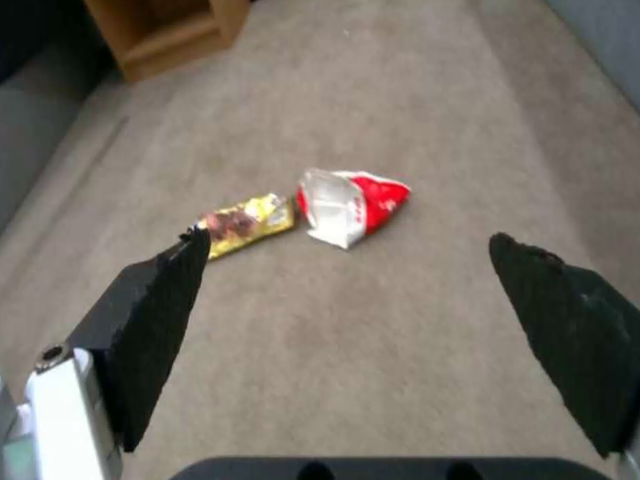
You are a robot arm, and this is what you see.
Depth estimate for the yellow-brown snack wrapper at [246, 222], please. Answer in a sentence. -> In this image, the depth of the yellow-brown snack wrapper at [246, 222] is roughly 21.3 in.
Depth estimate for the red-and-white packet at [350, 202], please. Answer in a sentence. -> In this image, the depth of the red-and-white packet at [350, 202] is roughly 17.8 in.
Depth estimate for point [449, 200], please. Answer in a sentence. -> In this image, the depth of point [449, 200] is roughly 18.1 in.
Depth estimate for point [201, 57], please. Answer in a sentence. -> In this image, the depth of point [201, 57] is roughly 43.8 in.
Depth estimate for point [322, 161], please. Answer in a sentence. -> In this image, the depth of point [322, 161] is roughly 23.4 in.
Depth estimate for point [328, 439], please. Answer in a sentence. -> In this image, the depth of point [328, 439] is roughly 13.2 in.
